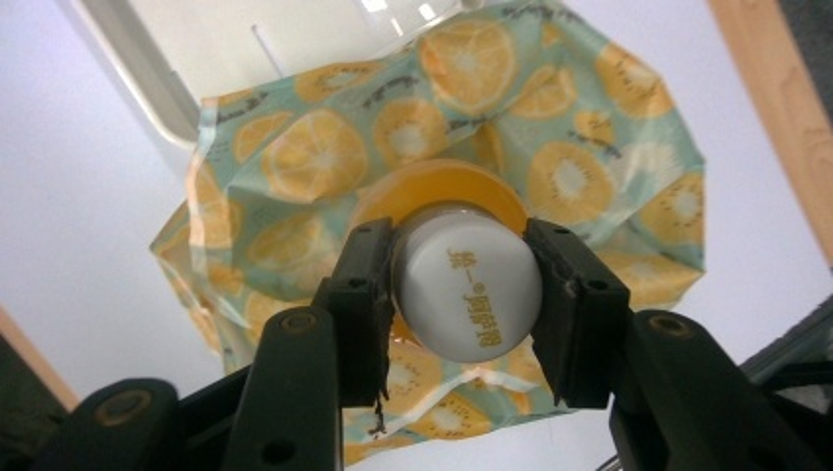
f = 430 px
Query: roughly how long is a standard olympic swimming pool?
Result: an olympic swimming pool is 50 metres long.
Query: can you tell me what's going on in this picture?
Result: a black gripper is holding a round, white-topped object with gold writing over a crinkly fruit-print sheet or bag, with a white tray behind it.
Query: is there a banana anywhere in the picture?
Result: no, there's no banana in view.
Query: need width of the white cap at [468, 299]
(in cm)
Result: About 3.0 cm
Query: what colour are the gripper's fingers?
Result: the gripper's fingers are black.
